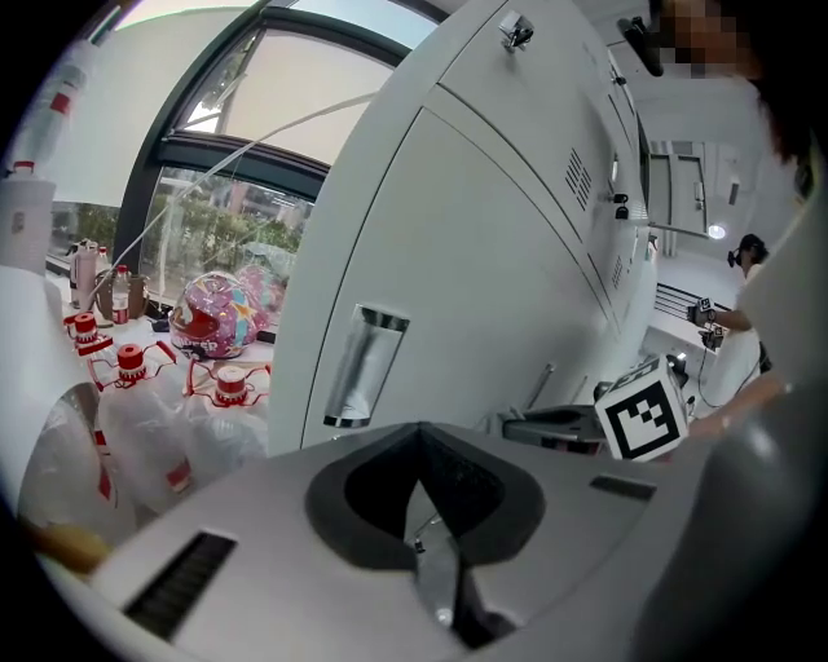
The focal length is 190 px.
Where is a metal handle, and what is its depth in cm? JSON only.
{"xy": [375, 336], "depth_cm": 13.9}
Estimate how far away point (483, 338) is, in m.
0.186
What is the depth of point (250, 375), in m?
0.401
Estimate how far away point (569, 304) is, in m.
0.243
